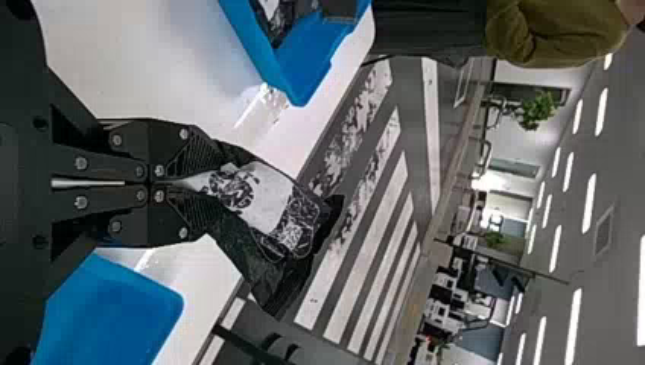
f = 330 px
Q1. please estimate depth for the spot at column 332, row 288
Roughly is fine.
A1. About 3.03 meters.

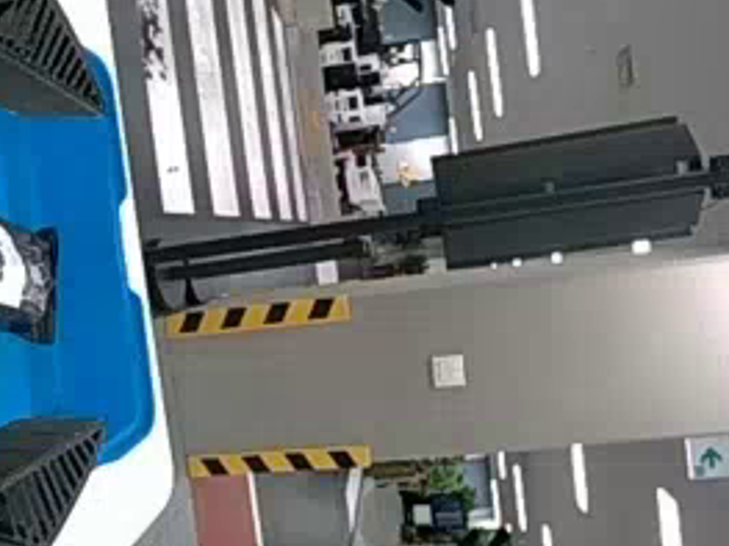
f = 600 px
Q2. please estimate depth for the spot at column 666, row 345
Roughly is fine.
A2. About 2.42 meters.

